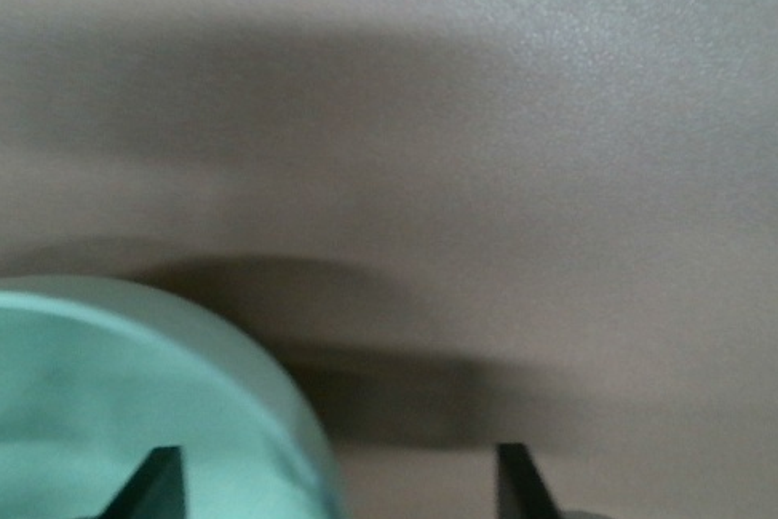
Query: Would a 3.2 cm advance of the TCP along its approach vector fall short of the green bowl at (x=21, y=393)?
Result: no
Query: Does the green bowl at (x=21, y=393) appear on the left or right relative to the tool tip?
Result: left
